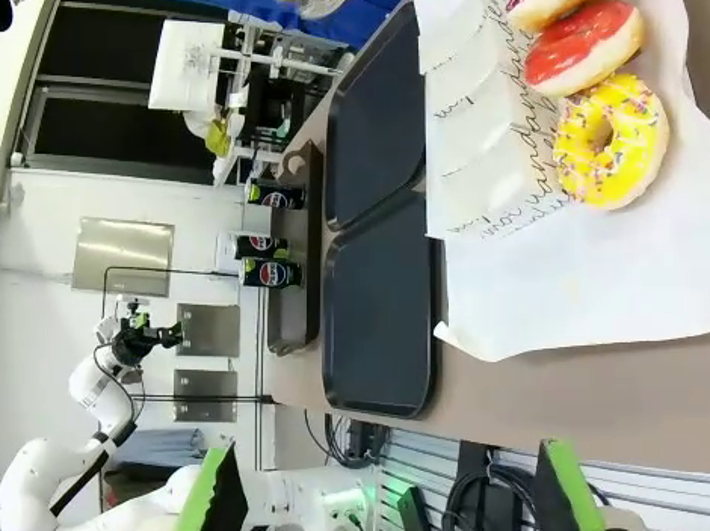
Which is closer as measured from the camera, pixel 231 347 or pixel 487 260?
pixel 487 260

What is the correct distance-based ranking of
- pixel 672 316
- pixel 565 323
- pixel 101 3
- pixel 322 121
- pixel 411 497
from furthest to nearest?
pixel 101 3, pixel 322 121, pixel 411 497, pixel 565 323, pixel 672 316

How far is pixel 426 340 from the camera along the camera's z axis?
1.893ft

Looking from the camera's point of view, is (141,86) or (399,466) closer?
(399,466)

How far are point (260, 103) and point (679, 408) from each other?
11.512ft

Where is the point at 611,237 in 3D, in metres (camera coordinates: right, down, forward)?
(0.175, -0.021, 0.347)

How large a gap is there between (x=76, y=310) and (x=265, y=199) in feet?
10.609

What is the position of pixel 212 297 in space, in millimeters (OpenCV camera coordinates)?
(-1083, 238, 4053)

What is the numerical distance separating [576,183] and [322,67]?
3190mm

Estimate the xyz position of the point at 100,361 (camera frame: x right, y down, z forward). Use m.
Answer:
(-0.568, 0.206, 1.116)

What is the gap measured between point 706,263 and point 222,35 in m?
3.325

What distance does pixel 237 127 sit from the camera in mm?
3223

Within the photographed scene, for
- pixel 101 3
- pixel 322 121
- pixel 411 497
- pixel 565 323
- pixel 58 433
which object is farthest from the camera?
pixel 101 3

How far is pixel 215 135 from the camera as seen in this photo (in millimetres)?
3407

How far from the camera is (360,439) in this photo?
102.2 centimetres

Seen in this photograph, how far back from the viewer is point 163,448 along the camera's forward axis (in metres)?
3.687

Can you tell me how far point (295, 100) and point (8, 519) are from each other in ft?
10.860

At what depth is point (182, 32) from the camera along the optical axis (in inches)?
112.79

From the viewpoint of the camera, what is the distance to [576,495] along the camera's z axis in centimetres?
10.3

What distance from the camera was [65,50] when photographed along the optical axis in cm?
379.0

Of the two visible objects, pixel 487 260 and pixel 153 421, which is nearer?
pixel 487 260

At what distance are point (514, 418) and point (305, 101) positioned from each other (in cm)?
351.5

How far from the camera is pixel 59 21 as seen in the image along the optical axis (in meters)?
3.786
